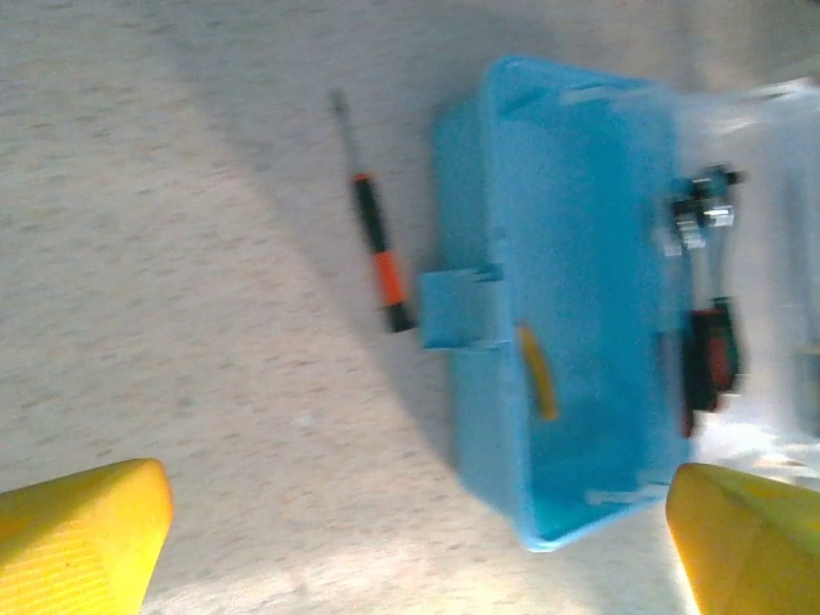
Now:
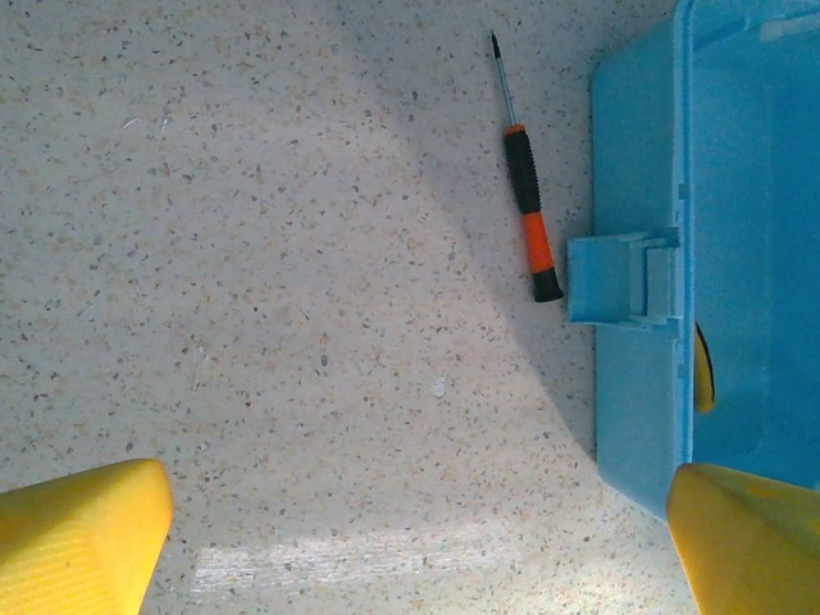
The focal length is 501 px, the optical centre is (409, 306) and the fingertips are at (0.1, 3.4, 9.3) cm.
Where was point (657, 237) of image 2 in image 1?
[485, 272]
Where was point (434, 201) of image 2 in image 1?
[289, 244]
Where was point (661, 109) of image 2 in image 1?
[478, 166]
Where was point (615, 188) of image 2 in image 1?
[453, 228]
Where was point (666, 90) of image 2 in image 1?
[480, 151]
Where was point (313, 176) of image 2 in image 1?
[165, 224]
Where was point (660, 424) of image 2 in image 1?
[500, 435]
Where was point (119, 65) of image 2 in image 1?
out of view
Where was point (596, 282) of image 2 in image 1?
[443, 312]
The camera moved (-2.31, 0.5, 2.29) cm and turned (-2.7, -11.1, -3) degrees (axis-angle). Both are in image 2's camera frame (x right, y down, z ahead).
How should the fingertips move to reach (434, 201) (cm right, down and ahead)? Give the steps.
In image 1: (289, 244)
Lens distortion: small
With the camera's turn undone = (289, 244) rotated by (2.7, 11.1, 3) degrees = (392, 218)
Parallax in x = 392 − 434 = -42 px
Pixels from centre = 392 − 409 = -17 px
Depth = (focal length × move right − pixels from centre × move ahead) ÷ parallax = (501 × (-2.31) − (-17) × 2.29) ÷ (-42) = (-1157.31 − (-38.93)) ÷ (-42) = -1118.38 ÷ (-42) = 26.6 cm
Right of the camera = (x − centre x) × depth ÷ focal length = (434 − 409) × 26.6 ÷ 501 = 1.3 cm
Down from the camera = (y − centre y) × depth ÷ focal length = (201 − 306) × 26.6 ÷ 501 = -5.6 cm
Offset = (right, down, depth) − fingertips = (1.3, -5.6, 26.6) − (0.1, 3.4, 9.3) = (1.2, -9.0, 17.3) cm
Between the fingers? no
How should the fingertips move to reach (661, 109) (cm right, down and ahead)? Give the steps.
In image 1: (478, 166)
Lens distortion: small
With the camera's turn undone = (478, 166) rotated by (2.7, 11.1, 3) degrees = (591, 139)
Parallax in x = 591 − 661 = -70 px
Pixels from centre = 591 − 409 = 182 px
Depth = (focal length × move right − pixels from centre × move ahead) ÷ parallax = (501 × (-2.31) − 182 × 2.29) ÷ (-70) = (-1157.31 − 416.78) ÷ (-70) = -1574.09 ÷ (-70) = 22.5 cm
Right of the camera ≈ 11.4 cm
Down from the camera ≈ -9.0 cm
Offset = (right, down, depth) − fingertips = (11.4, -9.0, 22.5) − (0.1, 3.4, 9.3) = (11.3, -12.4, 13.2) cm
Between the fingers? no
